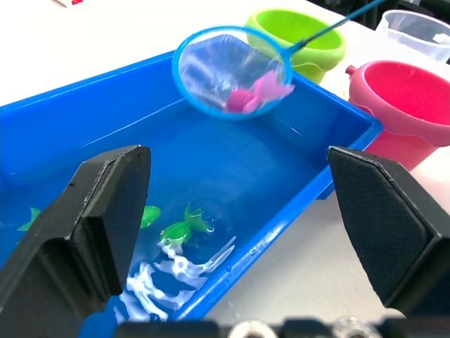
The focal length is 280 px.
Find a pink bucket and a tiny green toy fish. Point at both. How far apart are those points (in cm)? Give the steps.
Pink bucket: pixel (408, 98), depth ~ 30.3 cm
Tiny green toy fish: pixel (177, 234), depth ~ 20.3 cm
Offset across the image ~ 26.9 cm
Depth offset = 30.3 - 20.3 = 10.0 cm
Distance = sqrt(offset across the image**2 + depth offset**2) = sqrt(26.9**2 + 10.0**2) = 28.7 cm
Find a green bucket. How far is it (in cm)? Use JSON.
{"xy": [286, 26], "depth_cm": 38.2}
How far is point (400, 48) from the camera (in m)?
0.532
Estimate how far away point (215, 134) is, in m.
0.292
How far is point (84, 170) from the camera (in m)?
0.068
